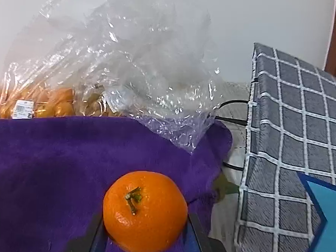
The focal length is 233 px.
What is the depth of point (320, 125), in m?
0.244
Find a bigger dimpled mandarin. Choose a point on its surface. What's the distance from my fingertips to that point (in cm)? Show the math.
Where the fingertips would meet: at (147, 224), depth: about 12.9 cm
Bigger dimpled mandarin: at (144, 213), depth: about 9.9 cm
Ahead = object depth - fingertip depth = 9.9 - 12.9 = -3.0 cm
Right of the fingertips: about -0.1 cm
Down from the fingertips: about -1.4 cm
Total distance = sqrt(ahead^2 + right^2 + down^2) = sqrt((-3.0)^2 + (-0.1)^2 + (-1.4)^2) = 3.3 cm
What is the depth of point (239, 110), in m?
0.338
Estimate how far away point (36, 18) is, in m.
0.334
